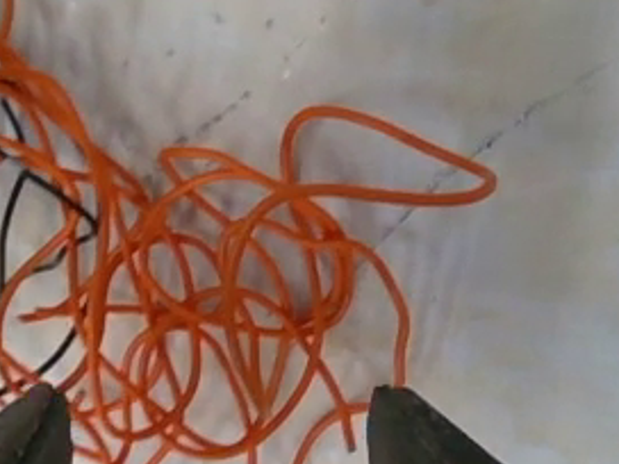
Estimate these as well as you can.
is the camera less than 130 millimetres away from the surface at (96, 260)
No

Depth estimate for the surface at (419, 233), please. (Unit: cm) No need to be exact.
Around 17 centimetres

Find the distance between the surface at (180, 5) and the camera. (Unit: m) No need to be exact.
Around 0.17 metres

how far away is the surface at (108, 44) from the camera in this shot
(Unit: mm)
Around 178 millimetres

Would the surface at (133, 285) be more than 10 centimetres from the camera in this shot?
Yes

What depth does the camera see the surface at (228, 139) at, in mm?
Around 178 millimetres

